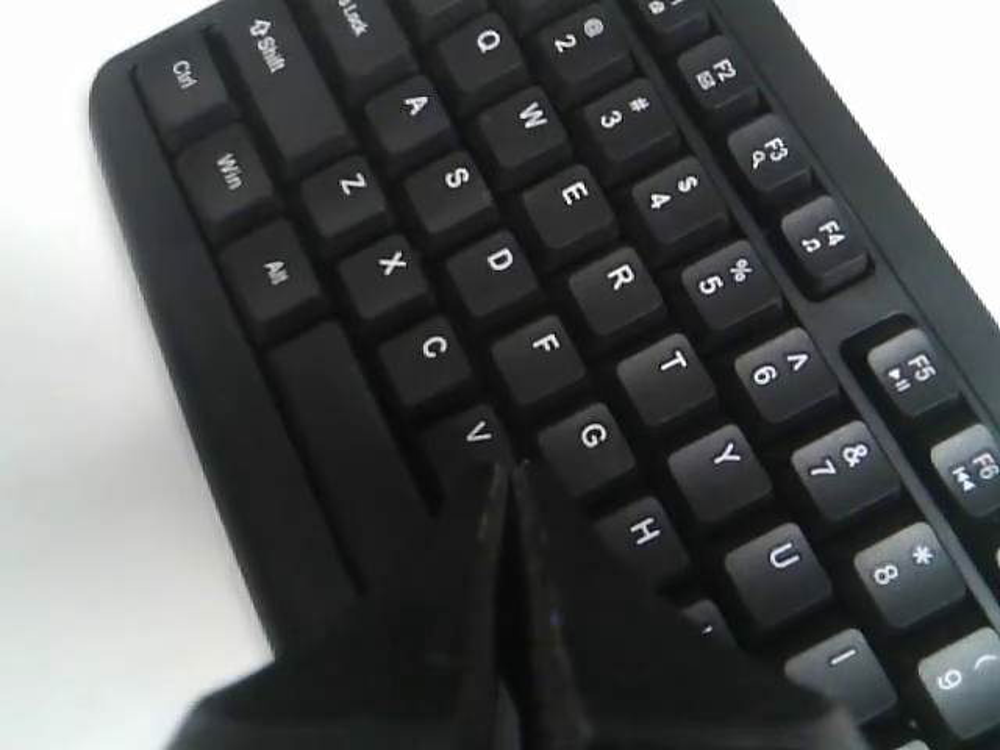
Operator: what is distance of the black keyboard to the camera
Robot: 14.6 centimeters
